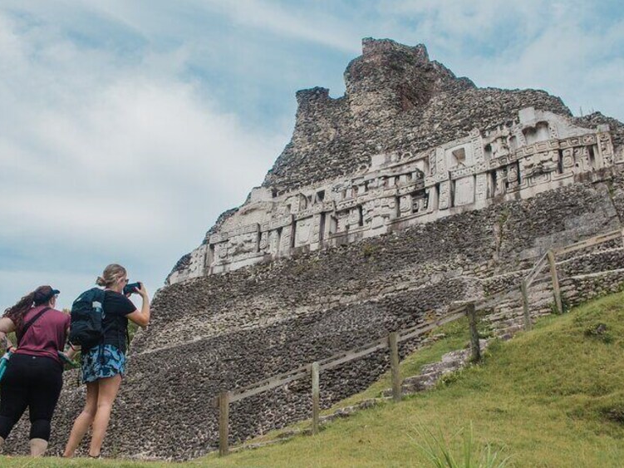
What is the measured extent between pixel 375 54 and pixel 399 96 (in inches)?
123

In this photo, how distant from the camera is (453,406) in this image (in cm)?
1069

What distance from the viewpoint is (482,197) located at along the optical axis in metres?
22.9

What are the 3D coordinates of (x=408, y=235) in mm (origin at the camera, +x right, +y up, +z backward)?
(3048, -52, -23344)

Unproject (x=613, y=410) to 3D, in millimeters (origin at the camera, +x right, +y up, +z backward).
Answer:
(3821, -2231, -9327)

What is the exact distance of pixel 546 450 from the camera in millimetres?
8433

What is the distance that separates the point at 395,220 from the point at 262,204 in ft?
21.8

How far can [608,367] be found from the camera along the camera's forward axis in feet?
34.7

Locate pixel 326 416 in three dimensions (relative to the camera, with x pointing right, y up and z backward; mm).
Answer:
(232, -3001, -12139)

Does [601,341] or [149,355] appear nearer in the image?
[601,341]

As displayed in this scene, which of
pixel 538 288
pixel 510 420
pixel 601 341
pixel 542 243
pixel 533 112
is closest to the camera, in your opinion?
pixel 510 420

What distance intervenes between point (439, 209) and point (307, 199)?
6252 mm

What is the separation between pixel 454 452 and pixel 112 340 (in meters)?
4.01

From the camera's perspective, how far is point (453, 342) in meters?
15.9

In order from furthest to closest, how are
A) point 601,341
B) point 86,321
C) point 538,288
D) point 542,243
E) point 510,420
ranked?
point 542,243
point 538,288
point 601,341
point 510,420
point 86,321

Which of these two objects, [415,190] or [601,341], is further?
[415,190]

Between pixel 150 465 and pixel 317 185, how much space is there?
21.6m

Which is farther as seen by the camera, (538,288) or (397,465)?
(538,288)

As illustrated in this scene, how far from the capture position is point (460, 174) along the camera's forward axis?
23872 millimetres

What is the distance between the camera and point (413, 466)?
26.6 feet

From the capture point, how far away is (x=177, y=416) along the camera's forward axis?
20056mm

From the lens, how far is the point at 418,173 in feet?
84.6

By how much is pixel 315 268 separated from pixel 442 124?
7.35 m
